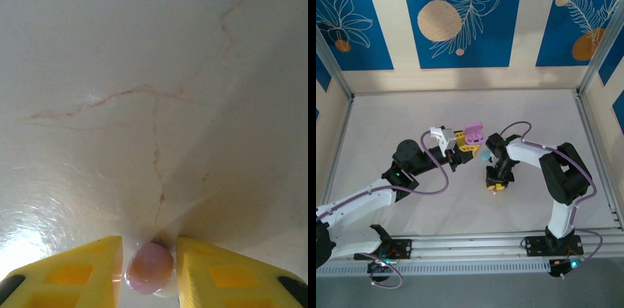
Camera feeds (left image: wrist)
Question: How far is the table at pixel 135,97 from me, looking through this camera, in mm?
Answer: 59mm

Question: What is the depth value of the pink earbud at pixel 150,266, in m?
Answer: 0.088m

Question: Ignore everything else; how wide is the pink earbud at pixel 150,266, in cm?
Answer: 1.6cm

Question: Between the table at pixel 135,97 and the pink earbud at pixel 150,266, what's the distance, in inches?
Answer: 2.3in

